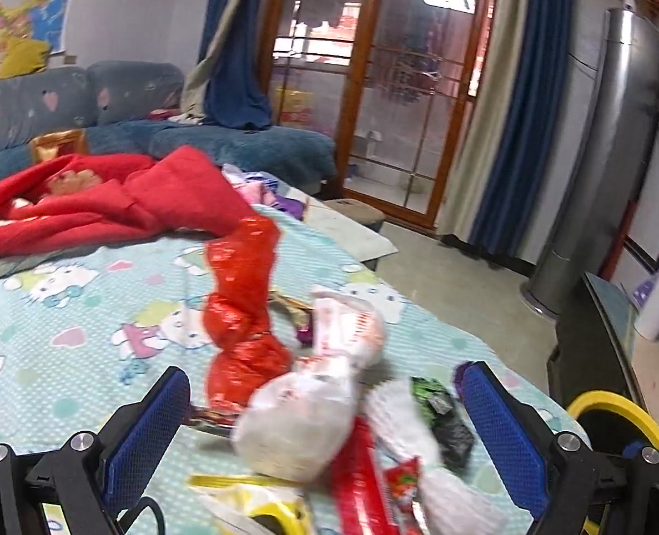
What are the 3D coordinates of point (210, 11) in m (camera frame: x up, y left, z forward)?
(2.009, 0.905, 1.994)

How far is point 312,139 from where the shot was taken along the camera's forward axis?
6.855 feet

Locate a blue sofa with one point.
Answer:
(45, 109)

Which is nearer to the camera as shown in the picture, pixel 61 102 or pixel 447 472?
pixel 447 472

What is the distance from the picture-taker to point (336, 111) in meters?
2.376

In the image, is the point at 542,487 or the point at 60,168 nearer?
the point at 542,487

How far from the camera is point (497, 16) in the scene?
4.585 feet

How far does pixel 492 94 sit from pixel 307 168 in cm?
120.2

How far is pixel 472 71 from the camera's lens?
183.8 cm

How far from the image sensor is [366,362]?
22.7 cm

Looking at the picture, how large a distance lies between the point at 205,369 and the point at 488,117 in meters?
1.977

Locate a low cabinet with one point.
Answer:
(616, 314)

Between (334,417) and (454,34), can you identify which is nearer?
(334,417)

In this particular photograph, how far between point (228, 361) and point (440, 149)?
229.5cm

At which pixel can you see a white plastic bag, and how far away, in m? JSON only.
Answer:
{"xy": [317, 403], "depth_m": 0.158}

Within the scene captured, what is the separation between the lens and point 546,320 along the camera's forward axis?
1.564 meters

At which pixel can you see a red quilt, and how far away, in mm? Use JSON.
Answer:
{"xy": [45, 214], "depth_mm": 351}

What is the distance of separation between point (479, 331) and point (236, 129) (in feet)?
6.093

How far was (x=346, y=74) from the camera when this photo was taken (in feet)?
7.256

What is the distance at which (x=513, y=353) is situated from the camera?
1276mm

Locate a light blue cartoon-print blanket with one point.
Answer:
(16, 326)

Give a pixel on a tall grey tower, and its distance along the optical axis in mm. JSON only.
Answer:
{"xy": [593, 159], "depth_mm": 1279}

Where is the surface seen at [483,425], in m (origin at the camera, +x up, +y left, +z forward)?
(-0.047, -0.047, 0.087)
